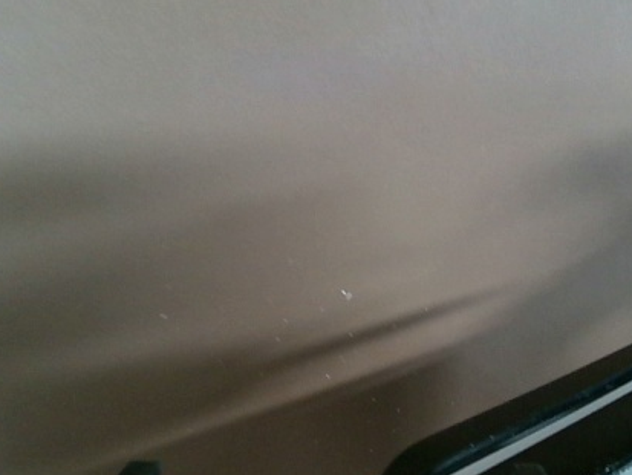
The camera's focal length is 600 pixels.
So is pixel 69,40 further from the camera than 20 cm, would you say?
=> Yes
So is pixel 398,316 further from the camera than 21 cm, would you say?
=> Yes
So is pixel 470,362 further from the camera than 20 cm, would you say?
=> Yes
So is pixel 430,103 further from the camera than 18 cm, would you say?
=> Yes
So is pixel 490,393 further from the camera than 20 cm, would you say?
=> Yes
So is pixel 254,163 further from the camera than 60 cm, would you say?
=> No
